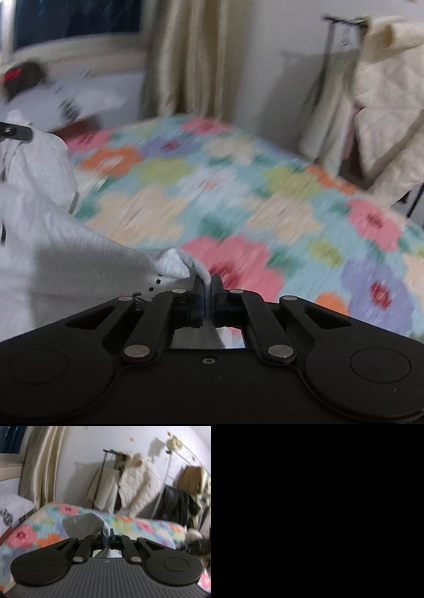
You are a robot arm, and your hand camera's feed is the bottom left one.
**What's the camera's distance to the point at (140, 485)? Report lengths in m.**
0.937 m

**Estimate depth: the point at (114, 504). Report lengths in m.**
1.006 m

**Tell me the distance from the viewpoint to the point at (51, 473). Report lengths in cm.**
76.7 cm

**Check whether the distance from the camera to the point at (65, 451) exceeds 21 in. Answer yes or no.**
Yes

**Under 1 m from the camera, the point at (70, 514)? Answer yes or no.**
Yes

